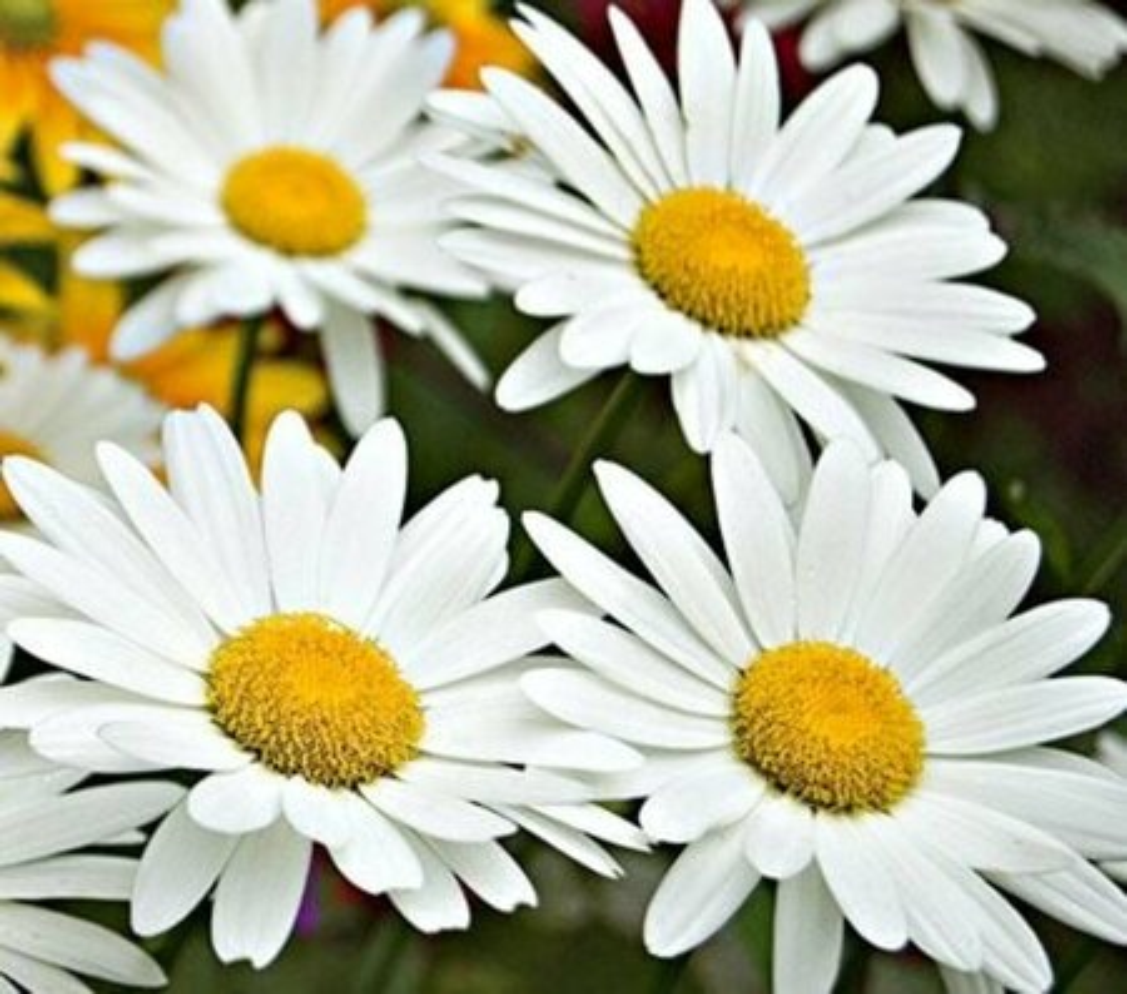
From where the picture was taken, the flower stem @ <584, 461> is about 485 millimetres away.
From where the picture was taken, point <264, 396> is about 614 millimetres away.
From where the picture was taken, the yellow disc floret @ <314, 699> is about 434 millimetres away.
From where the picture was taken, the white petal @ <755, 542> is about 456 millimetres away.
